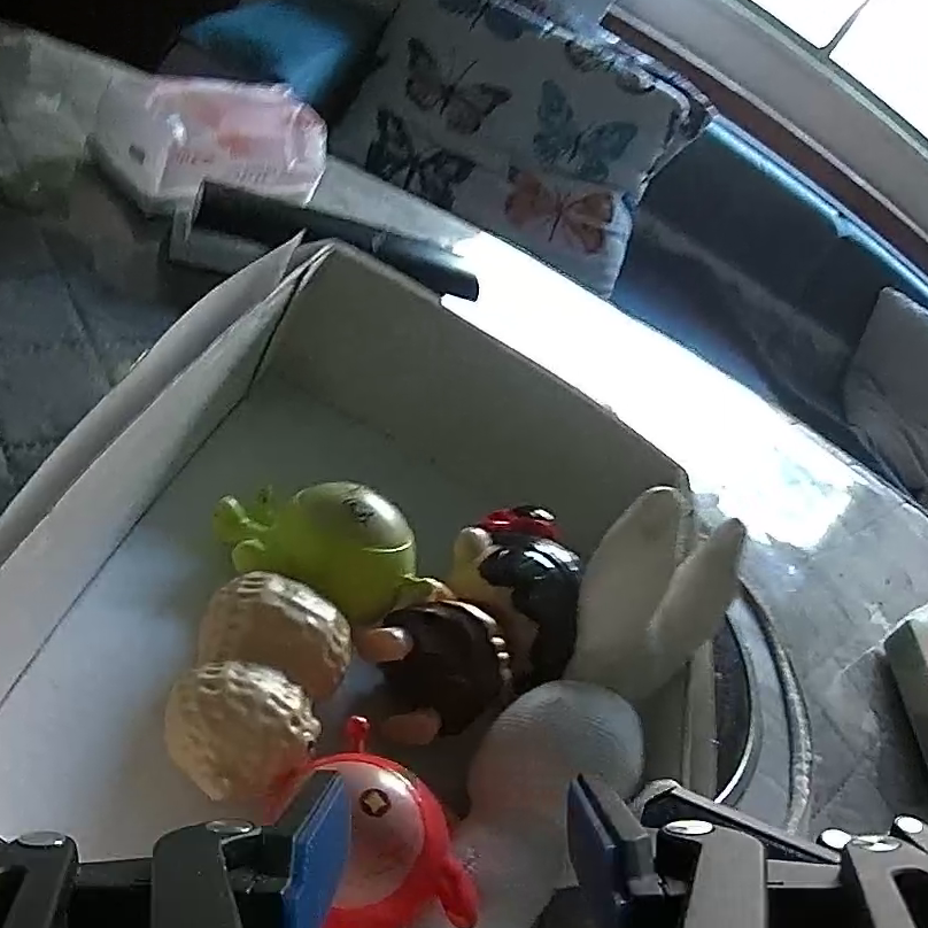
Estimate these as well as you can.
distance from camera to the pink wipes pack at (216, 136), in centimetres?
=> 39.2 centimetres
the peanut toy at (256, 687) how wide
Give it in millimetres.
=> 34 millimetres
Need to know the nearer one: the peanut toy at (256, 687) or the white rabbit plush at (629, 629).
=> the peanut toy
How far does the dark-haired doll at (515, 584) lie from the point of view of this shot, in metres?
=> 0.278 metres
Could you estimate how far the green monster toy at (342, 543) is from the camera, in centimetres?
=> 25.5 centimetres
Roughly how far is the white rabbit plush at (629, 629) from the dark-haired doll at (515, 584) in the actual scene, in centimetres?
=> 4.1 centimetres
